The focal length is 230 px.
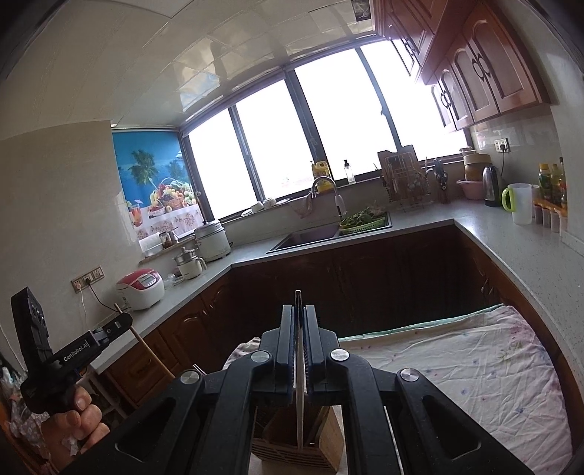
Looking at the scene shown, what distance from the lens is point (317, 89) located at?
5.489 ft

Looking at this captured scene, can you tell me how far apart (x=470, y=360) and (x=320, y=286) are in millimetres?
1071

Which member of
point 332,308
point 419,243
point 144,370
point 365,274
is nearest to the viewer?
point 144,370

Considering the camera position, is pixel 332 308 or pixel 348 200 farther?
pixel 348 200

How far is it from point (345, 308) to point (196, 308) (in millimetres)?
895

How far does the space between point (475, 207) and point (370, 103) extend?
115.8cm

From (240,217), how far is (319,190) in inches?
32.10

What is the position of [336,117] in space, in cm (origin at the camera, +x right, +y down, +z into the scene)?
(36.7, -101.0, 169.5)

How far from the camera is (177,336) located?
102.0 cm

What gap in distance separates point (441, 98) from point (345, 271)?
133.5 cm

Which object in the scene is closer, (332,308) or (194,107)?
(332,308)

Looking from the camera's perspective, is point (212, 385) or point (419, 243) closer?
point (212, 385)

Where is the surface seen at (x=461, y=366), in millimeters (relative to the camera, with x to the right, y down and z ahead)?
(331, 244, 298)

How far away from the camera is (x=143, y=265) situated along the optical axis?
4.715 feet

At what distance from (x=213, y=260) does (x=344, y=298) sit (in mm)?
1110

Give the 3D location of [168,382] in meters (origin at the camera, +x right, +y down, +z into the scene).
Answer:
(-0.637, 0.720, 0.864)

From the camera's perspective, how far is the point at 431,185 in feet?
4.19

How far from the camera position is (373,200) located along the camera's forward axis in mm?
1572

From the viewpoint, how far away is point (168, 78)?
1.21 meters

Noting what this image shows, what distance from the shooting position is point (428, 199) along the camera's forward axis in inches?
51.61

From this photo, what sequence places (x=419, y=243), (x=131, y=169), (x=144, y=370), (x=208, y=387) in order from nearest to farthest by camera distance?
1. (x=208, y=387)
2. (x=144, y=370)
3. (x=419, y=243)
4. (x=131, y=169)

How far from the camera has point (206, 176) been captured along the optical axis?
2.31 m

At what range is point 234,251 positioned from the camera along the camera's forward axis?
1914mm
